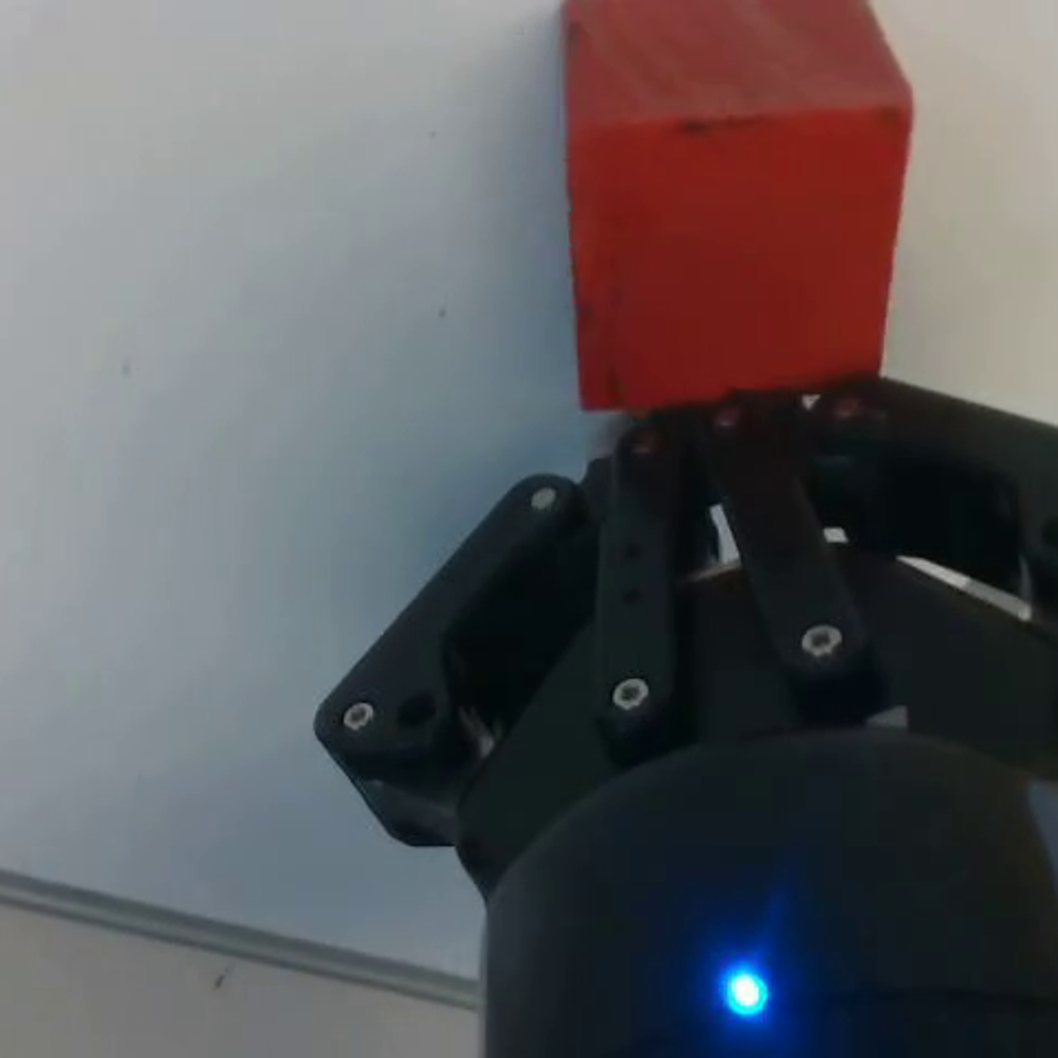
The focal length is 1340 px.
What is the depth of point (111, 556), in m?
0.32
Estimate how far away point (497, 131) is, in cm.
25.3
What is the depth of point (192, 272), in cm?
27.2
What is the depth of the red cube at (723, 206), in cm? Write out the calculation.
Real size ≈ 4.4 cm
Opposite edges: (569, 206), (900, 206)
Size in the image = 900 − 569 = 331 px
Distance = focal length × real size / size in the image = 1340 × 4.4 / 331 = 17.8 cm
